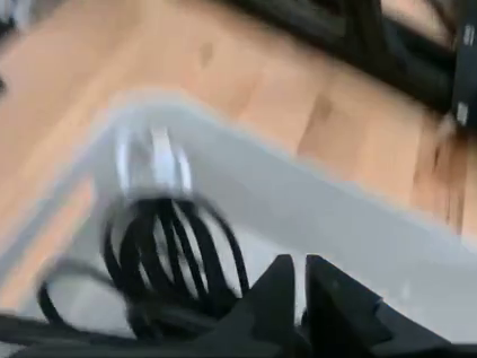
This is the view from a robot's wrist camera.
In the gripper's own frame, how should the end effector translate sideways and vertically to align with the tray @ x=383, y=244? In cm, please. 6.3 centimetres right, 5.0 centimetres down.
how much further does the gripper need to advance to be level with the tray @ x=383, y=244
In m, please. 0.116 metres.
